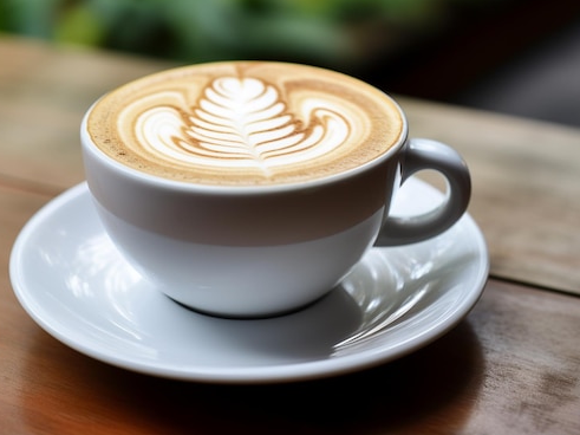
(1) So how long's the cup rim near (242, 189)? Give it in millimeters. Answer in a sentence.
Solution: The longest visible dimension of the cup rim near (242, 189) is 99 mm.
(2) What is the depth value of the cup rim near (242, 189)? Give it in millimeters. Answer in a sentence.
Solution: The cup rim near (242, 189) appears at a camera distance of 406 mm.
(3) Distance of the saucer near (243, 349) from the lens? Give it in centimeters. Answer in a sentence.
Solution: The camera is separated from the saucer near (243, 349) by 43.4 cm.
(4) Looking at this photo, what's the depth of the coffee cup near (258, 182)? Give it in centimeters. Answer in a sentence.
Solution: In camera coordinates, the coffee cup near (258, 182) has a depth of 41.4 cm.
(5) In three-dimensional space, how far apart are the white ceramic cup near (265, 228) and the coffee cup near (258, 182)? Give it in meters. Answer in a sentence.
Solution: The 3D distance between the white ceramic cup near (265, 228) and the coffee cup near (258, 182) comes to 0.014 m.
